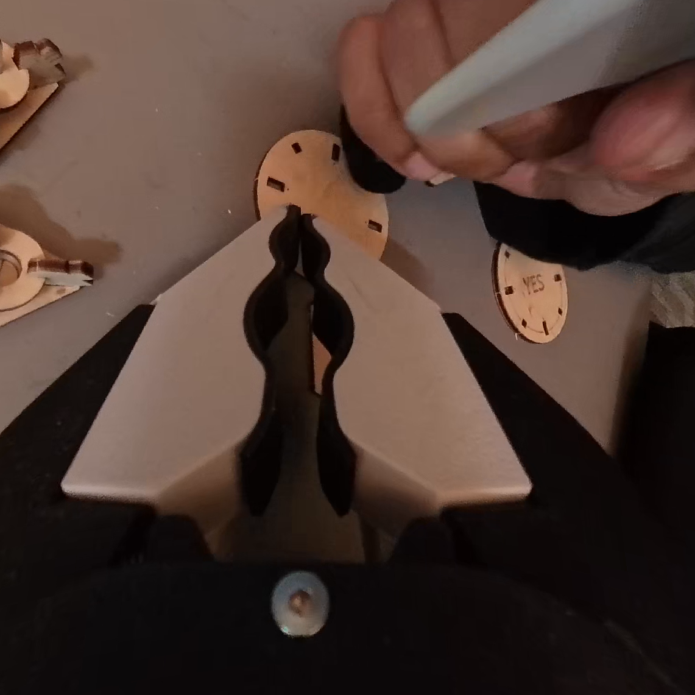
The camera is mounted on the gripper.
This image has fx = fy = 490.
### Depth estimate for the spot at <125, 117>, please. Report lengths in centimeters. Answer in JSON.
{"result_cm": 11.9}

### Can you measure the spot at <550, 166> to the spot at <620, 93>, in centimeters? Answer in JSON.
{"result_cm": 3.7}

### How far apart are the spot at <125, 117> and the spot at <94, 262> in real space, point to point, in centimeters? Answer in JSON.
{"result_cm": 4.1}

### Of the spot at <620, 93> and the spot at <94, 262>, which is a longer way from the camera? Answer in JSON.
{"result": "spot at <94, 262>"}

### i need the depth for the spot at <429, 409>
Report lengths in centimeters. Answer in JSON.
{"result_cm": 8.0}

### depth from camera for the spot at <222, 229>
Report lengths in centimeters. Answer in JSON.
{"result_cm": 13.6}

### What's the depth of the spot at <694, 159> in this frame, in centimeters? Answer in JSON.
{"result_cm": 7.9}

